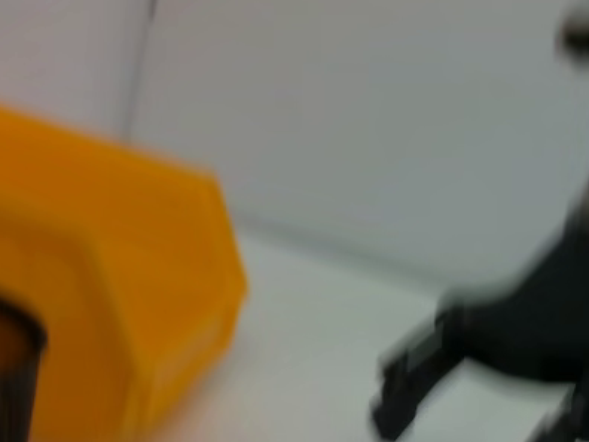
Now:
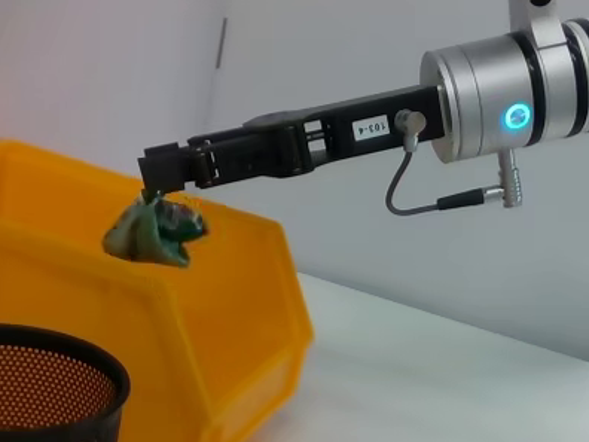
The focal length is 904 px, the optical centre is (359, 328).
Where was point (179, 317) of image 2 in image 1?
[101, 264]
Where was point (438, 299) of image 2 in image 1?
[380, 255]
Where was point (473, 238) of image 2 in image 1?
[415, 192]
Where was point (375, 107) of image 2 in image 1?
moved
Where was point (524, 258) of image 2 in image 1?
[466, 212]
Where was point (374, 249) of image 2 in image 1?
[314, 204]
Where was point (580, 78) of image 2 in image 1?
moved
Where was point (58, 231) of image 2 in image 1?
out of view
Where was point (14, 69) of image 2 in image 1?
out of view
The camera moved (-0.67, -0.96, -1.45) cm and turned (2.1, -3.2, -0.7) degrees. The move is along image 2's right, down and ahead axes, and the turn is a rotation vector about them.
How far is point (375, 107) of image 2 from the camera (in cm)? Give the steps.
In image 1: it moved, so can't triangulate
Depth by eye ≈ 42.2 cm
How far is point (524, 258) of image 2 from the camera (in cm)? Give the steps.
In image 1: (466, 212)
Lens distortion: small
Corrected for the turn = (466, 212) rotated by (-2.1, 3.2, 0.7) degrees = (518, 246)
Parallax in y = 246 - 258 = -12 px
Pixels from centre = 246 - 328 = -82 px
Depth = (focal length * move down - pixels from centre * move ahead) / parallax = (904 * (-0.96) - (-82) * (-1.45)) / (-12) = (-867.84 - 118.9) / (-12) = -986.74 / (-12) = 82.2 cm
